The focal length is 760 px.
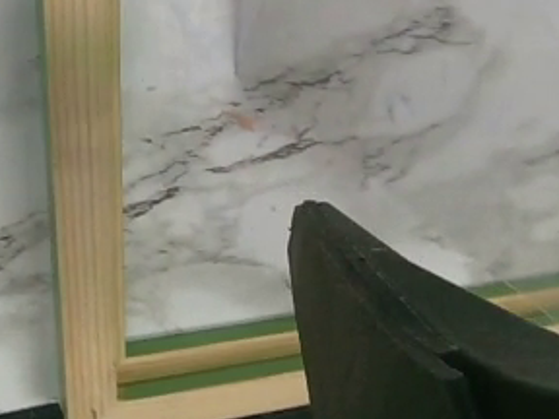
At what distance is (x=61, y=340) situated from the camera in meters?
0.22

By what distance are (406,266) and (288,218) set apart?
0.438ft

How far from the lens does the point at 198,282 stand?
24.4 cm

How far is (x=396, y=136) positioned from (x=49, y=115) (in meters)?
0.11

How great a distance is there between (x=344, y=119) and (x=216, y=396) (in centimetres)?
9.6

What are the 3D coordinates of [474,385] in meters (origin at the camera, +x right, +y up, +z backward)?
(0.017, -0.015, -0.071)

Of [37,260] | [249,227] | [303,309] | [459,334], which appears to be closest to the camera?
[459,334]

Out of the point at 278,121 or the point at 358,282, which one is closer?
the point at 358,282

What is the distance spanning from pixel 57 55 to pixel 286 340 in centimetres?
12.9

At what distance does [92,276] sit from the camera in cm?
21.1

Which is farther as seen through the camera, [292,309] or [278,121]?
[292,309]

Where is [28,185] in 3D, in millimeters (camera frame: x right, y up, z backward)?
(-70, 6, -206)

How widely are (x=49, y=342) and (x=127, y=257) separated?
3.7 centimetres

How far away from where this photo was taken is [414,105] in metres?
0.24

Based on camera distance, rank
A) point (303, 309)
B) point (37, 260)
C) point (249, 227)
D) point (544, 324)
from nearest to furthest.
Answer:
point (303, 309), point (37, 260), point (249, 227), point (544, 324)

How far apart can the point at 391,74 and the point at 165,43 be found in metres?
0.07

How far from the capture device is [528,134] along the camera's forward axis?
0.26 meters

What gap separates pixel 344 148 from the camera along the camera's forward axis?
23.9 centimetres

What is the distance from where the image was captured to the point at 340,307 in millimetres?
114

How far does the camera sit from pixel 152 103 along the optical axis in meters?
0.21

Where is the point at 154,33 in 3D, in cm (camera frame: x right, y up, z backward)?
(-3.3, 4.7, -19.8)

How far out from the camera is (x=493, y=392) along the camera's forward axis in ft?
0.22

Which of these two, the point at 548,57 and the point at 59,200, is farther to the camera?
the point at 548,57
